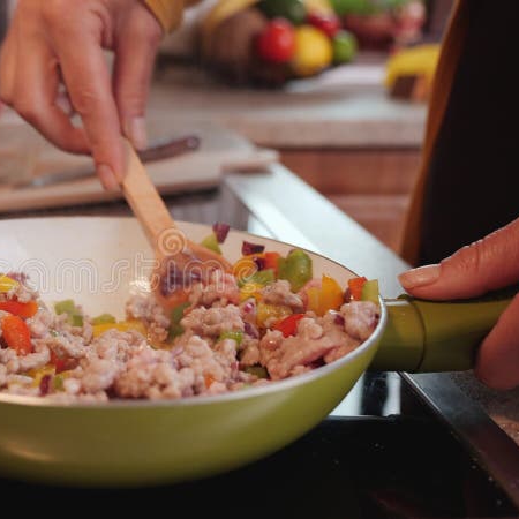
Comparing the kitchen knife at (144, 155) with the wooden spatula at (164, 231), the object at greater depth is the kitchen knife.
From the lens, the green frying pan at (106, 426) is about 47.1 centimeters away.
